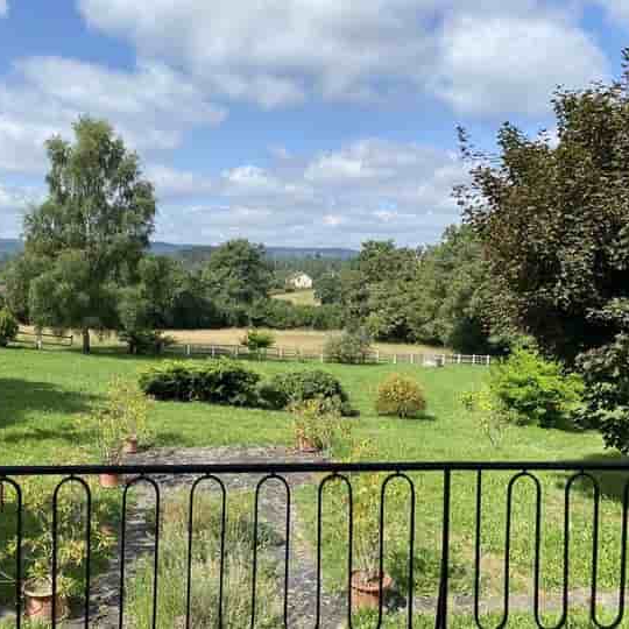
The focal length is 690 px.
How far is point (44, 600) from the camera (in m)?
5.184
